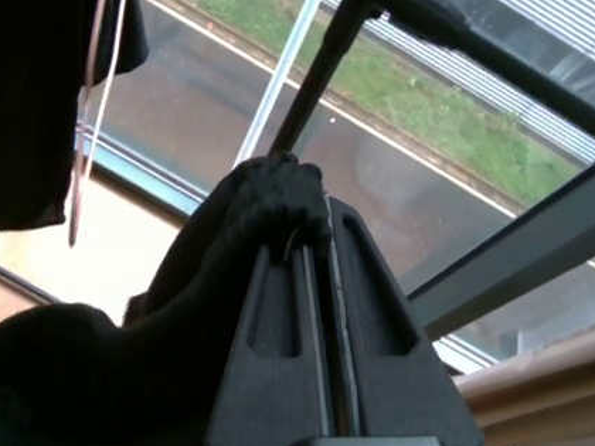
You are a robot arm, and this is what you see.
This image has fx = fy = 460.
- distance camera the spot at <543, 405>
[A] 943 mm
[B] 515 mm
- A
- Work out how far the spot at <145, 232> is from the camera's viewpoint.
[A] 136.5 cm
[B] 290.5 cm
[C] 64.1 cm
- A
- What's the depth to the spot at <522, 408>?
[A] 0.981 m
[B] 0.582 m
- A
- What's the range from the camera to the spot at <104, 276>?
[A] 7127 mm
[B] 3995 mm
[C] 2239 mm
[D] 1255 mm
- D
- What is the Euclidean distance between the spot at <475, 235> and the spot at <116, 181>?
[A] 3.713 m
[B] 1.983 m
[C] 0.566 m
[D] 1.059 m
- D
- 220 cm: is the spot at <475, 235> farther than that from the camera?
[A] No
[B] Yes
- A
